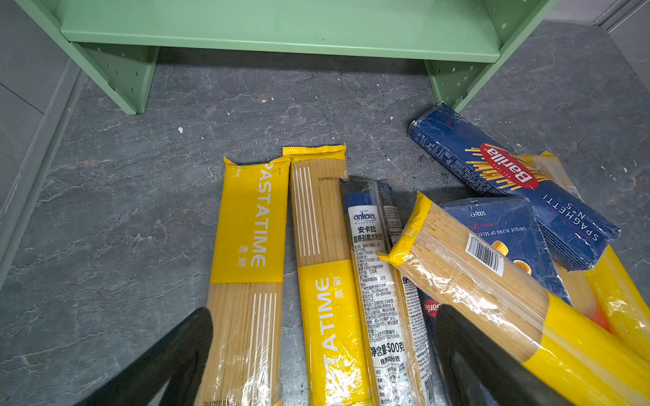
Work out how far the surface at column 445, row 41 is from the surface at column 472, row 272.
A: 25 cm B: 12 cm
A
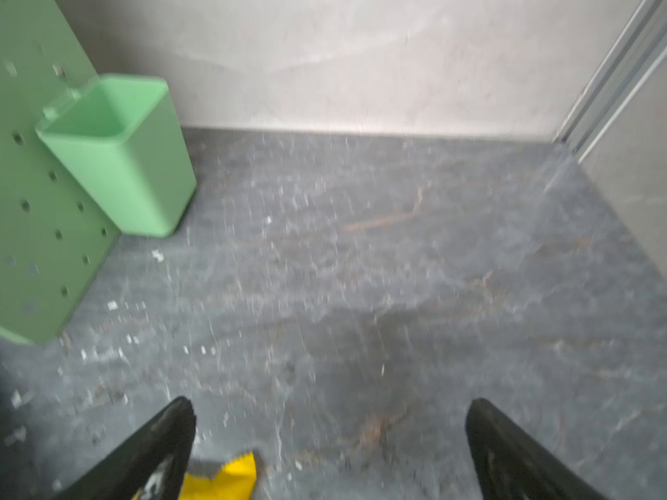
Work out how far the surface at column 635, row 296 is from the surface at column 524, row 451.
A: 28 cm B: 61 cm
A
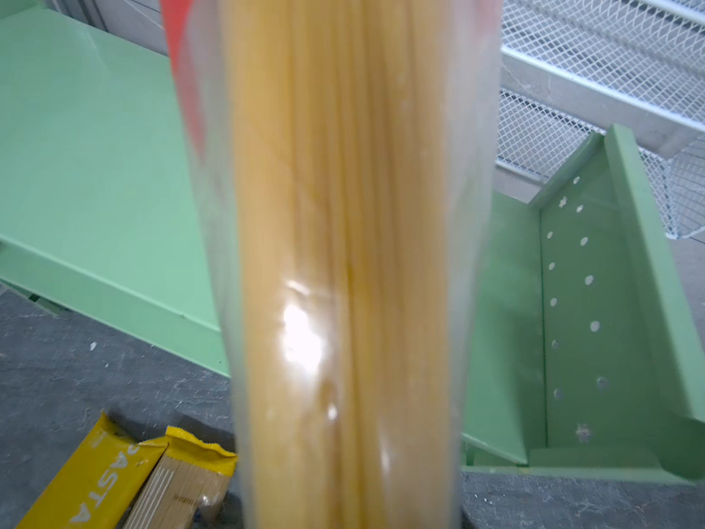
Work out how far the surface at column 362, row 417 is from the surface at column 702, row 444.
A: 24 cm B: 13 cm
B
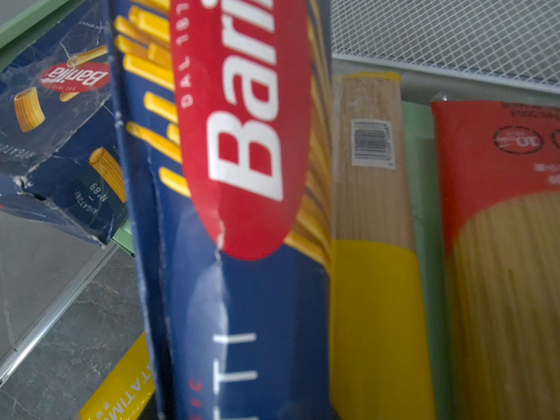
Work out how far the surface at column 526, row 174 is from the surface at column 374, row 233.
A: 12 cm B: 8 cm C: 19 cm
B
